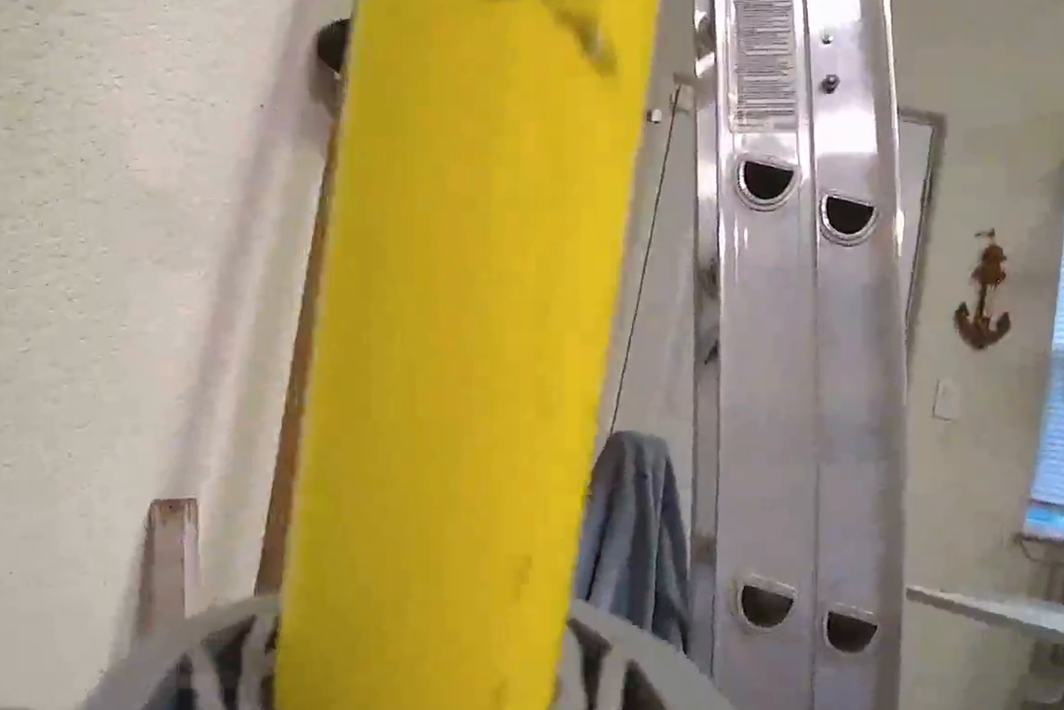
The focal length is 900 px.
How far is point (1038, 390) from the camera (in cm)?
260.6
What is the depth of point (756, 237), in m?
0.66
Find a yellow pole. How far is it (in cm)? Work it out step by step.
Location: (503, 38)
Edges: (336, 166), (624, 208)
Size in the image = √((624 - 336)² + (208 - 166)²) = 291 px
Real size ≈ 2.8 cm
Distance = focal length × real size / size in the image = 900 × 2.8 / 291 = 8.7 cm
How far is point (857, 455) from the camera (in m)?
0.64
